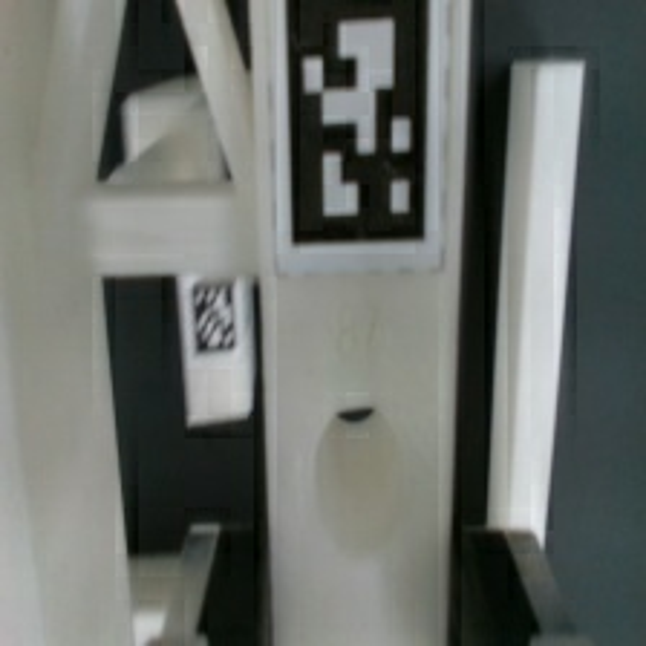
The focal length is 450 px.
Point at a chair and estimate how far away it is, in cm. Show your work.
Location: (534, 289)
Edges: (501, 298), (564, 302)
Size in pixels = √((564 - 501)² + (302 - 298)²) = 63 px
Actual size ≈ 3.0 cm
Depth = focal length · actual size / size in pixels = 450 · 3.0 / 63 = 21.4 cm
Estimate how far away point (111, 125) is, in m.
0.23
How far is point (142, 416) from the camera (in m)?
0.26
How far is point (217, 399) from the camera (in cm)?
22.7
